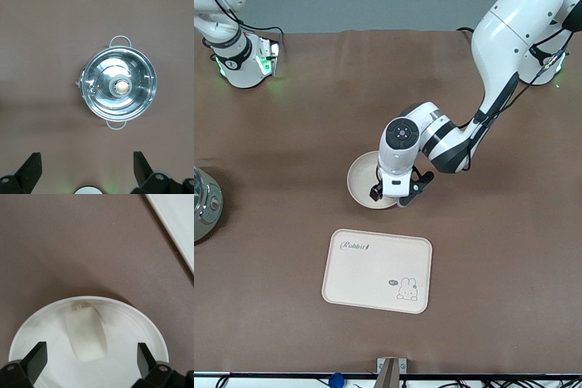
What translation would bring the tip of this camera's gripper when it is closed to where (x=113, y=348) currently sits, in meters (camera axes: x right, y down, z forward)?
(0.027, 0.012, 0.042)

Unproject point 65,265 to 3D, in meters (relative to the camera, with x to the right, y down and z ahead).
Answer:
(-0.036, -0.029, 0.183)

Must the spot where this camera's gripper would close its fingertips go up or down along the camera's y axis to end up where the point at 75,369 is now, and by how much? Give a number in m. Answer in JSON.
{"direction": "down", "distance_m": 0.043}

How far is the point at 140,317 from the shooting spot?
0.187 m

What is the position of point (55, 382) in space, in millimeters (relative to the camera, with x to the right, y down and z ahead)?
(-58, 127, 217)

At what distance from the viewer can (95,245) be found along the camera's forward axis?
0.582 ft

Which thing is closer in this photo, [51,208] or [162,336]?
[51,208]

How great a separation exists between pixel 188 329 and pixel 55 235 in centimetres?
20.4

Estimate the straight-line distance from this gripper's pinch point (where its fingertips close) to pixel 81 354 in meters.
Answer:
0.029

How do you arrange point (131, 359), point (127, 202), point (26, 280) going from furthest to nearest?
point (131, 359) > point (26, 280) > point (127, 202)

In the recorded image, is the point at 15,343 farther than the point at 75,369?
No

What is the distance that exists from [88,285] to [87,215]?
0.255 ft

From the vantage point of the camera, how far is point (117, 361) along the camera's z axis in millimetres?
210

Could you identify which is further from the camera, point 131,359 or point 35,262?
point 131,359

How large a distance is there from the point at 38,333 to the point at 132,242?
155mm

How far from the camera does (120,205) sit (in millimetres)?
167

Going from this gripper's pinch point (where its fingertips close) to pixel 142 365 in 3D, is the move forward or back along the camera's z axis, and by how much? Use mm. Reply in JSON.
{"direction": "back", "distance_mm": 34}

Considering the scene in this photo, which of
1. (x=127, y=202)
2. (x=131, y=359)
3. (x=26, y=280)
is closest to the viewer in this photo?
(x=127, y=202)

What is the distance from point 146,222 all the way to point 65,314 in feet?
0.463

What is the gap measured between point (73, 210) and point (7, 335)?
175mm

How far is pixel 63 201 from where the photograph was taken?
166mm

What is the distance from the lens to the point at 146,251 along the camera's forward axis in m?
0.178

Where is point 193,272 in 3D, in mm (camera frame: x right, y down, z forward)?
(115, -21, 182)

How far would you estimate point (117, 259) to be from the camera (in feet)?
0.594

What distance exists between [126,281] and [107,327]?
0.203 feet

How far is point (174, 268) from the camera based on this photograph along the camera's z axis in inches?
7.20

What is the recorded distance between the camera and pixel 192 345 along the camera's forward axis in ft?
0.684
